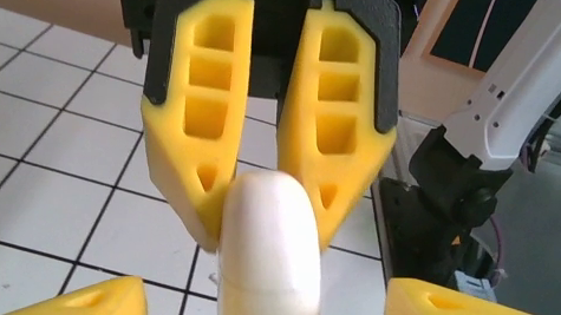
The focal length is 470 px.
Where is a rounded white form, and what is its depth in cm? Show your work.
Position in the image: (269, 258)
Opposite edges: (220, 282), (319, 282)
Apparent size = 319 - 220 = 99 px
Physical size ≈ 1.9 cm
Depth = focal length * physical size / apparent size = 470 * 1.9 / 99 = 9.0 cm
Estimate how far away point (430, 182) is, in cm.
47.5
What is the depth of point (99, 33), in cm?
78.4
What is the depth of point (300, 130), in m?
0.117
